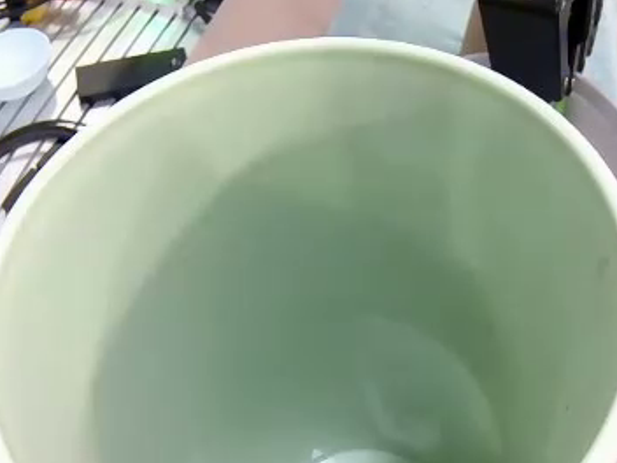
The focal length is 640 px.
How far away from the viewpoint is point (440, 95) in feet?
0.361

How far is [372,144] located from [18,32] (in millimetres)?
795

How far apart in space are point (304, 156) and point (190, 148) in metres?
0.023

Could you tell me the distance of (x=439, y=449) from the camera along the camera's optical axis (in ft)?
0.536

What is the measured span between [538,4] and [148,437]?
0.535 feet

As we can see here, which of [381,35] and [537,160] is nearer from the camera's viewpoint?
[537,160]

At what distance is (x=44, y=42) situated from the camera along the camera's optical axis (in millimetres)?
758

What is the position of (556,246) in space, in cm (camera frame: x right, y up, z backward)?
(4.2, -0.2, -10.2)

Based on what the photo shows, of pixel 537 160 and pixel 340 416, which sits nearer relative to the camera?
pixel 537 160

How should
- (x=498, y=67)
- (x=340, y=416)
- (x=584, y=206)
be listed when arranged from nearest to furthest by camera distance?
1. (x=584, y=206)
2. (x=340, y=416)
3. (x=498, y=67)

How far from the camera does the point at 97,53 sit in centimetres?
82.3

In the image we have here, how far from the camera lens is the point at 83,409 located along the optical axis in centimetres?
10.6

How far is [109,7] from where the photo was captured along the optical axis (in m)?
0.881

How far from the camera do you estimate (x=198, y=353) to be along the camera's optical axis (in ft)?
0.460

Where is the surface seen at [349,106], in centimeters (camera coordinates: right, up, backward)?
(0.8, 2.4, -12.0)

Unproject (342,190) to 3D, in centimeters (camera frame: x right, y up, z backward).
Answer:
(0.7, 0.8, -13.0)

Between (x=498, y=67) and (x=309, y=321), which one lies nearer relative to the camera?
(x=309, y=321)

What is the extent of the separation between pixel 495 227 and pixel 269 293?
0.054 m

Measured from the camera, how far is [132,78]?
2.574ft

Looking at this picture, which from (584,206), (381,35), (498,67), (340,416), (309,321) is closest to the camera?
(584,206)

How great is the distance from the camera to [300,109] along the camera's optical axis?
12.1 centimetres

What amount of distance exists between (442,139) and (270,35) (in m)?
0.581
